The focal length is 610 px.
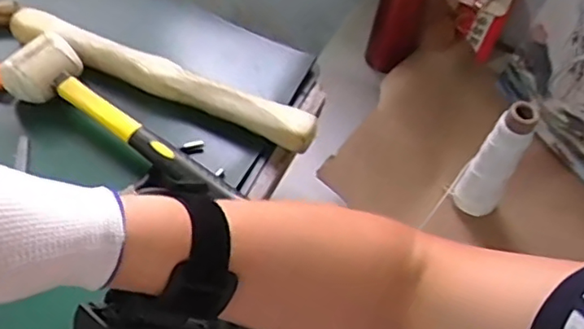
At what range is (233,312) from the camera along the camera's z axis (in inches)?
12.93

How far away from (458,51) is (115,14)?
0.510 m

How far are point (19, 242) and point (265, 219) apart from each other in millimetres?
128

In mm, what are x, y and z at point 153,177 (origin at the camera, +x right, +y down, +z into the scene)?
(-124, 11, 543)

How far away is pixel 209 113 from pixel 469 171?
34.3 cm

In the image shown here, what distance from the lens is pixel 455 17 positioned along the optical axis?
0.995 meters

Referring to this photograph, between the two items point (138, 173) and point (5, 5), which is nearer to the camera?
point (138, 173)

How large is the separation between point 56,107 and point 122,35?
21.2 cm

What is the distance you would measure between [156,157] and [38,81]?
137 mm

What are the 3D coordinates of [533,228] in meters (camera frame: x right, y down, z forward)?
(0.321, 0.085, 0.807)

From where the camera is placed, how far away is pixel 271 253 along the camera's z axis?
1.047ft

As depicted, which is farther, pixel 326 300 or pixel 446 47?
pixel 446 47

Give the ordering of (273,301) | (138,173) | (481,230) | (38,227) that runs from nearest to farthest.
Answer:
(38,227), (273,301), (138,173), (481,230)

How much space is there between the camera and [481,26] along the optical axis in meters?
1.000

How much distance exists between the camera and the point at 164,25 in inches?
28.92

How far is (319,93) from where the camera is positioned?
0.662m

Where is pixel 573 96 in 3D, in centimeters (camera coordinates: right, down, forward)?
(35.5, -8.6, 76.4)

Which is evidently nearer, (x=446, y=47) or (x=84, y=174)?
(x=84, y=174)

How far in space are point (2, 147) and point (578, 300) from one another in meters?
0.520

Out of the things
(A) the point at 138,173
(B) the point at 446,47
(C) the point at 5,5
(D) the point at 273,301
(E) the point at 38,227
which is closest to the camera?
(E) the point at 38,227

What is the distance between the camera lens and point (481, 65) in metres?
0.973

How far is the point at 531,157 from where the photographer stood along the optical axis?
85.2cm

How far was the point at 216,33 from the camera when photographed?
0.710 meters
